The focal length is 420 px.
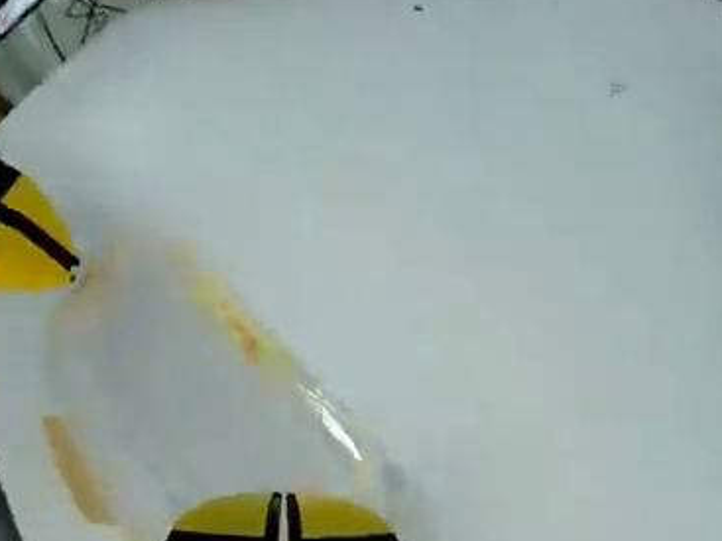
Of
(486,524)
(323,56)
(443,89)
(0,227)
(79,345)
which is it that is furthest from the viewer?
(323,56)

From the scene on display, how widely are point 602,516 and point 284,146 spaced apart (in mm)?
329

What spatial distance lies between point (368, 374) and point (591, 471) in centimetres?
14.1

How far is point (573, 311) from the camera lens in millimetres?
228

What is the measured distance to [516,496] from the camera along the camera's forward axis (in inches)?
7.28

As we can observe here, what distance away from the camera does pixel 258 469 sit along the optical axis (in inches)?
8.06

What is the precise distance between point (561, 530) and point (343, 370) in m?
0.155

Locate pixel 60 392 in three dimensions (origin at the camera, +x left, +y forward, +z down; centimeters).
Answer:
(21.7, 23.7, 8.8)

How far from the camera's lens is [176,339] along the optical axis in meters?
0.247

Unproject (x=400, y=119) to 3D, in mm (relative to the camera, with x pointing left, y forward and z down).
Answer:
(-34, 310, -117)

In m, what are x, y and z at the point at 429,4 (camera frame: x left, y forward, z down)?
(-0.091, 0.394, -0.294)

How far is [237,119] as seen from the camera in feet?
1.104

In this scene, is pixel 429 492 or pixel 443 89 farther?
pixel 443 89

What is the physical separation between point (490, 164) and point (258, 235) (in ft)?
0.559

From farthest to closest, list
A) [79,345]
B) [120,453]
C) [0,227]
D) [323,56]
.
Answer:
[323,56] → [79,345] → [120,453] → [0,227]

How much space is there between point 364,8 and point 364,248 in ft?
1.026

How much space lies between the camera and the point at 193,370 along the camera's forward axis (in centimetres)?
23.6

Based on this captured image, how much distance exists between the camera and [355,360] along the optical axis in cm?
22.9

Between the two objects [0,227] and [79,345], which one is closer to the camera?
[0,227]

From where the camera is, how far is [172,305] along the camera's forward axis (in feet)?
0.849

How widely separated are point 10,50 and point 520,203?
2.234m

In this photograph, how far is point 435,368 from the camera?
0.729 feet

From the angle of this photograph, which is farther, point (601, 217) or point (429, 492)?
point (601, 217)
